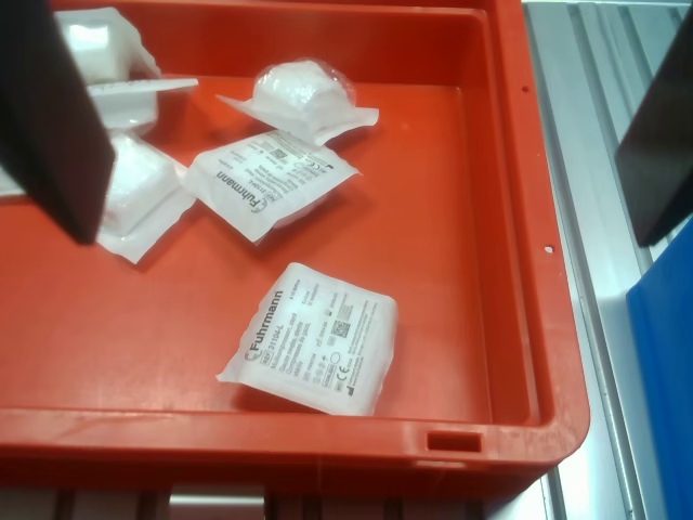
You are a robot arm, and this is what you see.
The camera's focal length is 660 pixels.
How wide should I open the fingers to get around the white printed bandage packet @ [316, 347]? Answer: 7.4 centimetres.
